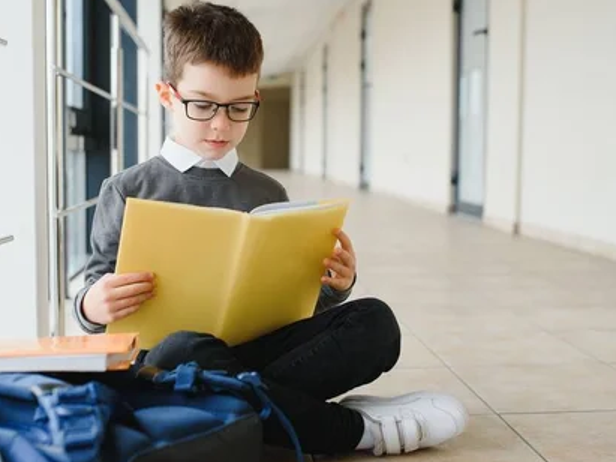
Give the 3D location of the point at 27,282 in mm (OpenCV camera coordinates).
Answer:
(-372, 69, 1083)

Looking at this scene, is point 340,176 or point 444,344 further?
point 340,176

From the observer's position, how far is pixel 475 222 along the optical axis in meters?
4.95

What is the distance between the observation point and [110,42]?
322 centimetres

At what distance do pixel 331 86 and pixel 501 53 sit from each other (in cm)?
671

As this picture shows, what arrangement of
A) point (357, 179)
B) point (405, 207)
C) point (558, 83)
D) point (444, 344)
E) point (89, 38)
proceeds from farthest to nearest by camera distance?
1. point (357, 179)
2. point (405, 207)
3. point (558, 83)
4. point (89, 38)
5. point (444, 344)

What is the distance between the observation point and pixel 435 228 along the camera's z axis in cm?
454

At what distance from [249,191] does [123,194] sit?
18 centimetres

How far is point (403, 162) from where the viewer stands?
6.95m

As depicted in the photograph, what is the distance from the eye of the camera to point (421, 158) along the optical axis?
634 cm

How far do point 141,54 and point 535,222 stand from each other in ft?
6.72

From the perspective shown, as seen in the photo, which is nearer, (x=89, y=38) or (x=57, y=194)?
(x=57, y=194)

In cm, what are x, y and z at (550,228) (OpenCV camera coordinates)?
(111, -1, 385)

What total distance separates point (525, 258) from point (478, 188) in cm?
198

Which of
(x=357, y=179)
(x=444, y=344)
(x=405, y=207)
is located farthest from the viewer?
(x=357, y=179)

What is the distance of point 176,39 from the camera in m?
1.10

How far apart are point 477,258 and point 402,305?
1079 mm

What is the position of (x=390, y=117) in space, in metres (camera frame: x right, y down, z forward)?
(0.74, -1.01, 7.46)

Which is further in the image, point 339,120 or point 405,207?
point 339,120

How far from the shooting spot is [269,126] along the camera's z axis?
19220 millimetres

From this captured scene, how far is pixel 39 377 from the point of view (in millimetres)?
735

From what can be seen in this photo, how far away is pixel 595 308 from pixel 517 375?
79 cm

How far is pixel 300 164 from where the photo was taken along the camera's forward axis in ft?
51.1
